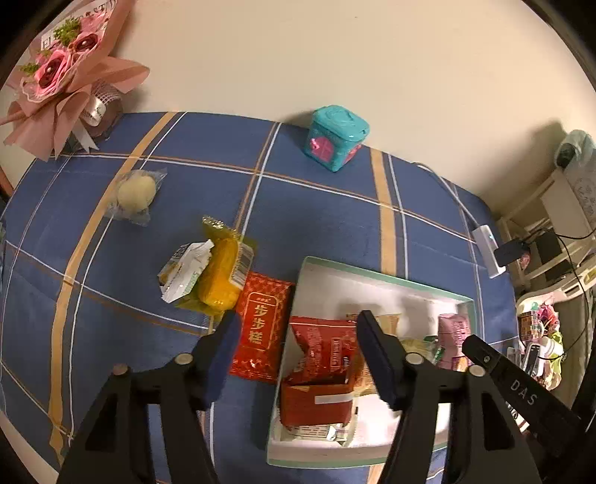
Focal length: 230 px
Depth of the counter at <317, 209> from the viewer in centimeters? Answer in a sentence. From the look of it, the counter at <317, 209> is 31.9 cm from the camera.
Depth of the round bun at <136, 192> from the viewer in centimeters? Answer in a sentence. From the look of it, the round bun at <136, 192> is 22.8 cm from the camera.
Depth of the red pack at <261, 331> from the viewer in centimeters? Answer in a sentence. From the look of it, the red pack at <261, 331> is 22.8 cm from the camera.
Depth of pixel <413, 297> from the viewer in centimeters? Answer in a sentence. From the look of it, pixel <413, 297> is 29.3 cm from the camera.
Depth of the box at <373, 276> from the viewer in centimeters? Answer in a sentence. From the look of it, the box at <373, 276> is 26.8 cm from the camera.
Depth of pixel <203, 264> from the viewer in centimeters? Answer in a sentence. From the look of it, pixel <203, 264> is 20.8 cm from the camera.
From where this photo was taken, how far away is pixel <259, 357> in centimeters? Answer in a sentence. Pixel <259, 357> is at a depth of 21.7 cm.
